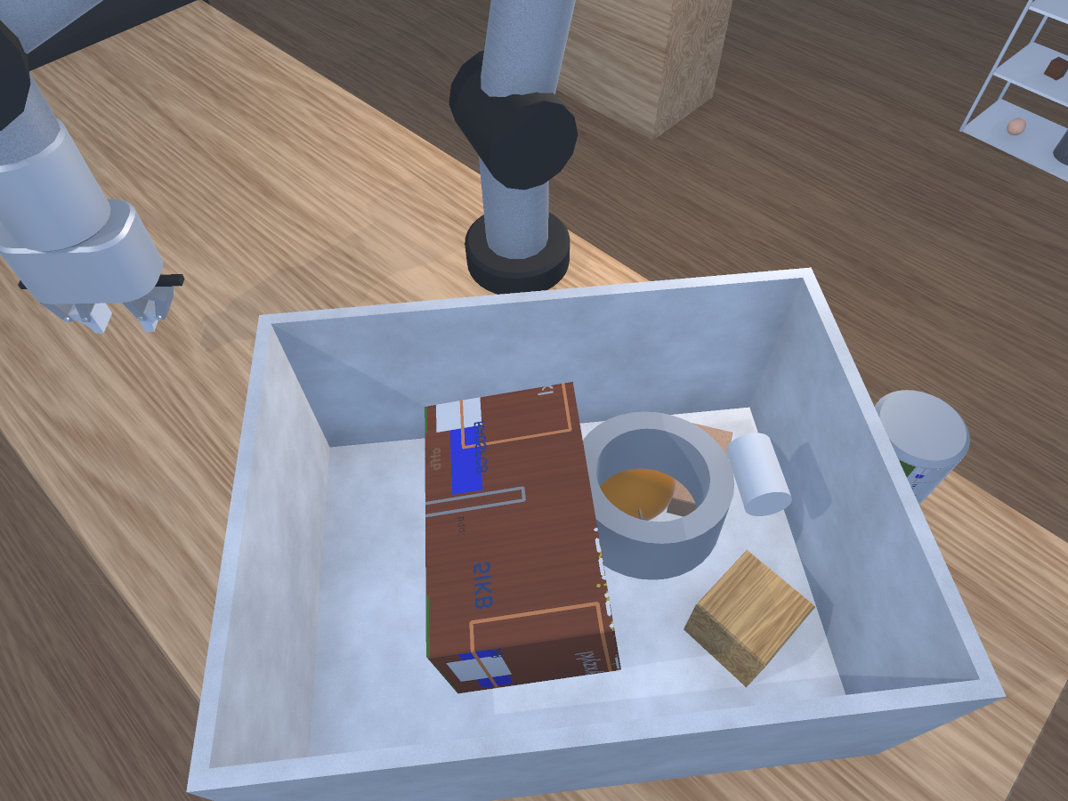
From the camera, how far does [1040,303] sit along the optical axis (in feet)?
5.181

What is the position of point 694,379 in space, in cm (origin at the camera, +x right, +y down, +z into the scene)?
(13.7, -1.8, 61.4)

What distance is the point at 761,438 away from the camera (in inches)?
18.77

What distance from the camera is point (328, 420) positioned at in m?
0.608

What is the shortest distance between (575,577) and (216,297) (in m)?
0.557

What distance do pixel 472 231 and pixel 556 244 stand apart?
3.55 inches

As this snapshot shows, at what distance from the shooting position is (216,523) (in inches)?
23.76

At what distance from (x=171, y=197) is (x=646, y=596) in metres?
0.706

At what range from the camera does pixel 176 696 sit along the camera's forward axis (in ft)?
3.721

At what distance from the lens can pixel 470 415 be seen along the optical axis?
1.443 feet

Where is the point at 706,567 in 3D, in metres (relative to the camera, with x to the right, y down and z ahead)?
(0.137, 0.133, 0.572)

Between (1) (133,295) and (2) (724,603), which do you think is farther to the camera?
(1) (133,295)

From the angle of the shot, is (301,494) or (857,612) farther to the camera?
(301,494)

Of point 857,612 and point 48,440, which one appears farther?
point 48,440

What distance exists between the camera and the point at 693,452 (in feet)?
1.642

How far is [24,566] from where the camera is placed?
1262 mm

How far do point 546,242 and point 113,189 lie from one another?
0.532m
